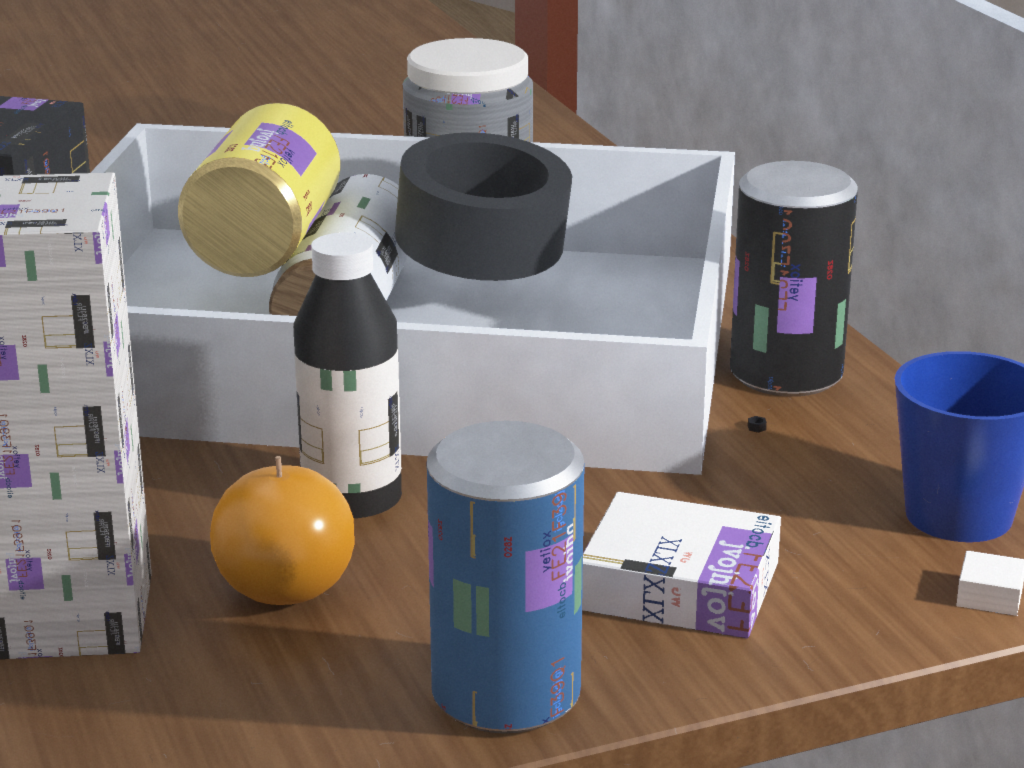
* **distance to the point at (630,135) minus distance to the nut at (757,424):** 987 millimetres
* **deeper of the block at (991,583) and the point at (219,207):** the point at (219,207)
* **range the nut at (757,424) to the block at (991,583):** 205 millimetres
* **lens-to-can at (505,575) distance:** 849 millimetres
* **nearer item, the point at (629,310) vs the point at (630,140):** the point at (629,310)
